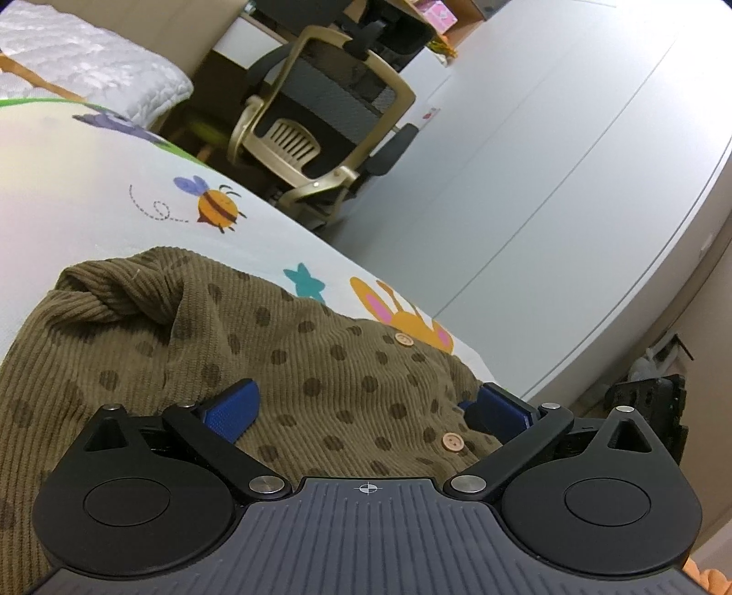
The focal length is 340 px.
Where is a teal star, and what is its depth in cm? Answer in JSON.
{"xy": [304, 282], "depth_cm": 28.5}
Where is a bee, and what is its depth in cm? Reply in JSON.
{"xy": [217, 206], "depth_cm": 26.0}
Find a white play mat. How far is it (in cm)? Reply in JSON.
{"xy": [92, 202], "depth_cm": 15.2}
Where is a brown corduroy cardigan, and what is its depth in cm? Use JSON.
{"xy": [293, 357], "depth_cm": 15.7}
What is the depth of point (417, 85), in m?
1.37
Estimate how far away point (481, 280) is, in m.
0.98
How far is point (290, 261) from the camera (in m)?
0.29
